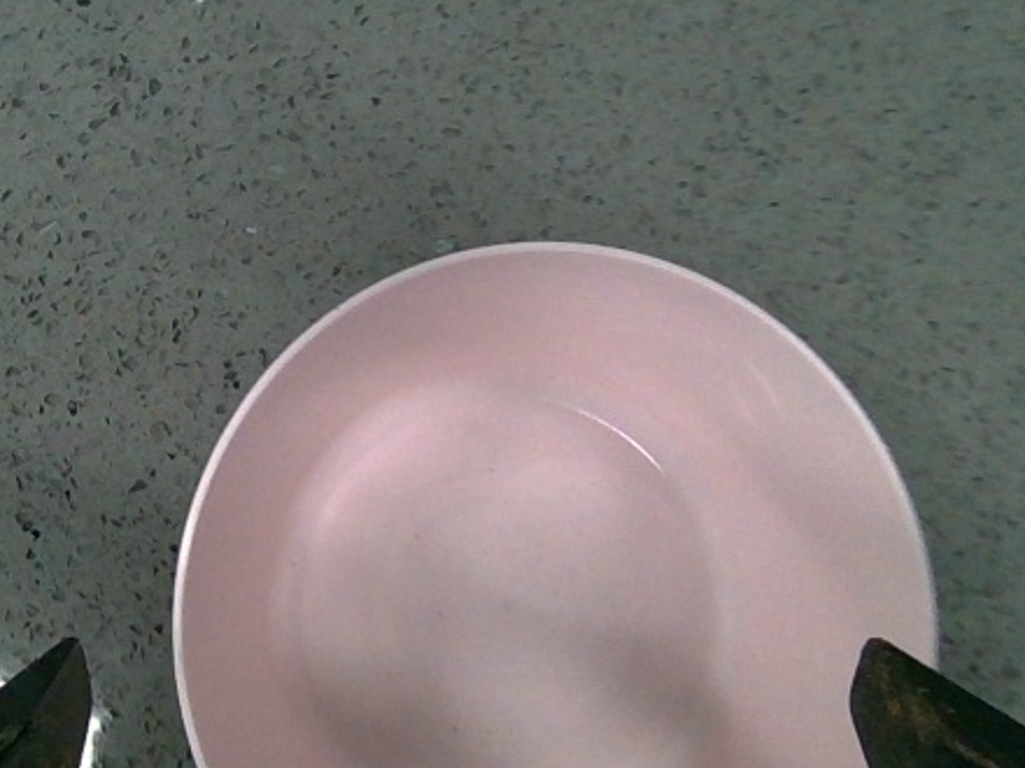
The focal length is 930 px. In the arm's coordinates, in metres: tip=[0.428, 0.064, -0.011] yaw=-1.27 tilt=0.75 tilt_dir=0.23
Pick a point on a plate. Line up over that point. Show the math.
Plate: at (550, 543)
Where the gripper would land: (385, 663)
Offset right in the picture ≈ 0.033 m
Offset up in the picture ≈ 0.024 m
Picture right, in the arm's axes = (cos(yaw), sin(yaw)) = (cos(-1.27), sin(-1.27)) = (0.296, -0.955)
Picture up, in the arm's axes = (-sin(yaw), cos(yaw)) = (0.955, 0.296)
Move = offset right * picture right + offset up * picture up = 0.033 * (0.296, -0.955) + 0.024 * (0.955, 0.296) = (0.033, -0.024) m
Target = tip + move = (0.428, 0.064) + (0.033, -0.024) = (0.461, 0.040) m
Distance to move = sqrt(0.033^2 + (-0.024)^2) = 0.041 m
Lined up to begin with (within 0.02 m)? 0.041 >= 0.02, so no
